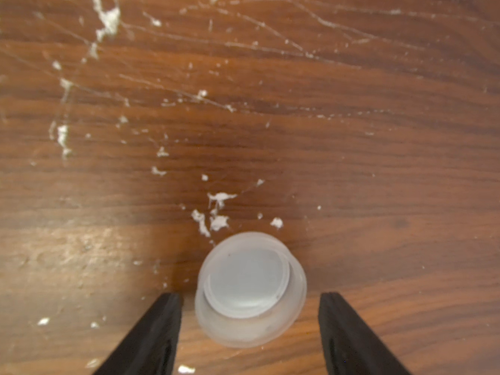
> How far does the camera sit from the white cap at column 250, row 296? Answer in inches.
4.2 inches
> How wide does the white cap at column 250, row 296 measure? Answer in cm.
4.8 centimeters
